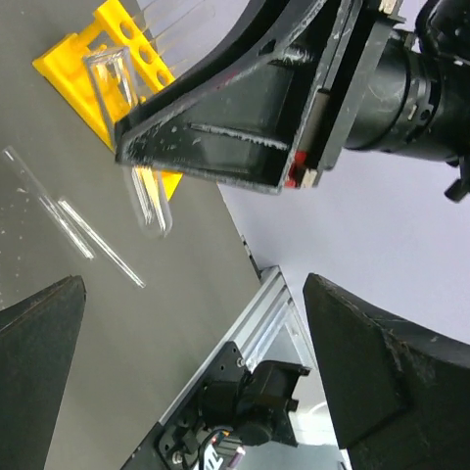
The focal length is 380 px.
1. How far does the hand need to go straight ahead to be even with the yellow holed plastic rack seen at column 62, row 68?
~349 mm
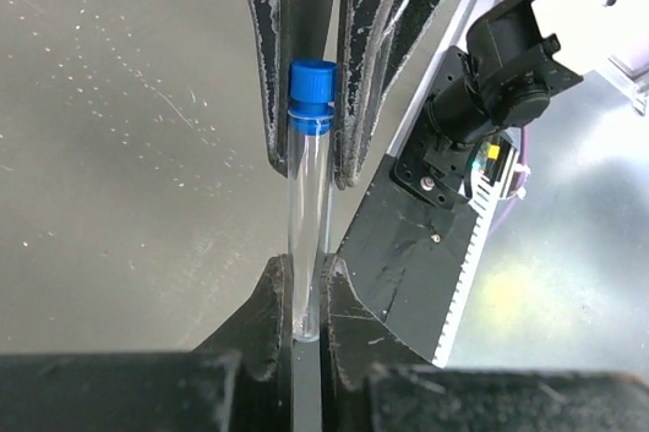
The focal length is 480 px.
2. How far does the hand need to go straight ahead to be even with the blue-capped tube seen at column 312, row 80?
~14 mm
